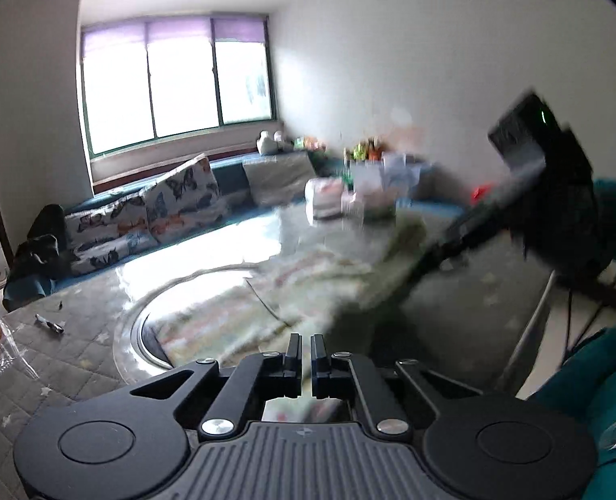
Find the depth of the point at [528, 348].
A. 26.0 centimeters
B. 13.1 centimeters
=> A. 26.0 centimeters
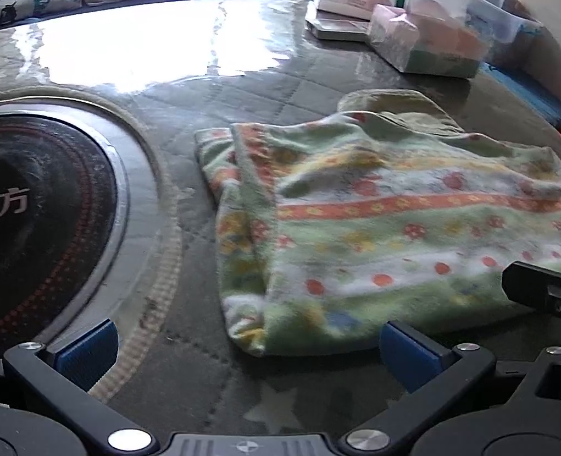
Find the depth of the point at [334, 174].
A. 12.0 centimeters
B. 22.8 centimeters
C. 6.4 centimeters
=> B. 22.8 centimeters
